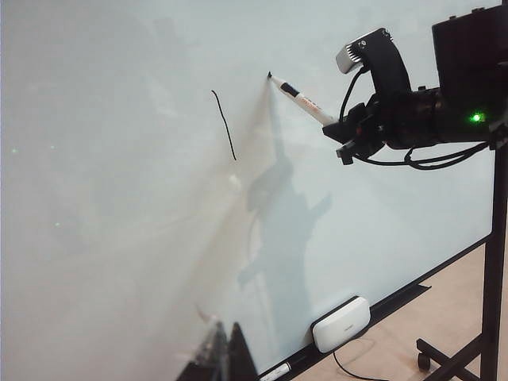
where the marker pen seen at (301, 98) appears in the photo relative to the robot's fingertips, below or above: above
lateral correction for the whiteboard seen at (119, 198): left
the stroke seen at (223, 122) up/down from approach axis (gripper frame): 8.2 cm down
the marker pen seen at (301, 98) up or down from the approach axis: down
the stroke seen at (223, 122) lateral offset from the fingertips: 4.8 cm to the left
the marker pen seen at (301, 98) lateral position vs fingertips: 6.0 cm to the right
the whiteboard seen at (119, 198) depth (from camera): 46.6 cm
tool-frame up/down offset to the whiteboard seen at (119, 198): 15.5 cm down
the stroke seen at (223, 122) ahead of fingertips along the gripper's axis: 42.7 cm
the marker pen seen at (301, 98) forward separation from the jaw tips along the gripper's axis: 42.8 cm
